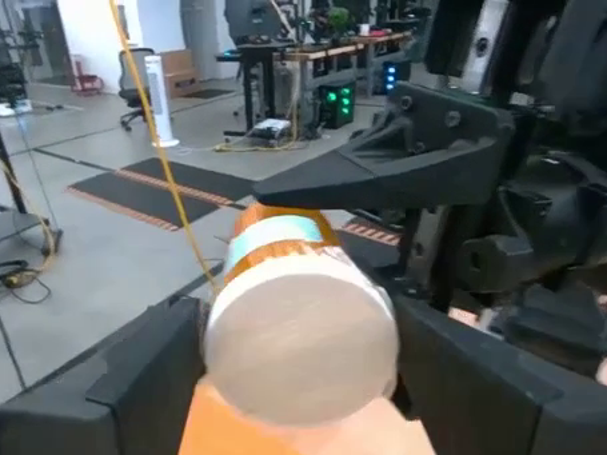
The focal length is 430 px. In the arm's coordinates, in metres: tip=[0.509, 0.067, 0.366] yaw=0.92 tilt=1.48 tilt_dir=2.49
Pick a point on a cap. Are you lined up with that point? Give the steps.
Cap: at (295, 332)
Where the gripper would land if lowered straight down: (299, 319)
Error right in the picture ~ -0.002 m
Error up in the picture ~ -0.012 m
Picture right, in the arm's axes = (cos(yaw), sin(yaw)) = (cos(0.92), sin(0.92)) = (0.606, 0.796)
Picture up, in the arm's axes = (-sin(yaw), cos(yaw)) = (-0.796, 0.606)
Move = error right * picture right + error up * picture up = -0.002 * (0.606, 0.796) + (-0.012) * (-0.796, 0.606) = (0.008, -0.009) m
Goal = tip + move = (0.509, 0.067) + (0.008, -0.009) = (0.517, 0.058) m
Length of the move = sqrt(0.008**2 + (-0.009)**2) = 0.012 m
Lined up (within 0.02 m)? 0.012 < 0.02, so yes
